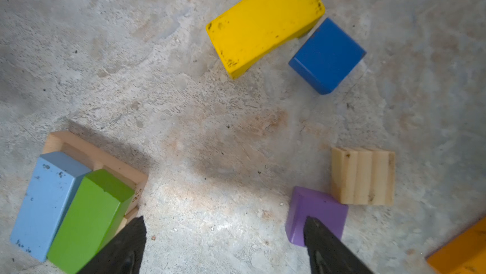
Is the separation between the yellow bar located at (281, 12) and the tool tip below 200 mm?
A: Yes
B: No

A

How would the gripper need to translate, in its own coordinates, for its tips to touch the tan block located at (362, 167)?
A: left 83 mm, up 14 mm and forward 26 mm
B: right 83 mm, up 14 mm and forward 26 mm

B

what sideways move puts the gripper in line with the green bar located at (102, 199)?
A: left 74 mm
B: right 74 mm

A

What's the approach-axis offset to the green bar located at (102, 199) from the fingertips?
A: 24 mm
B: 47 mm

A

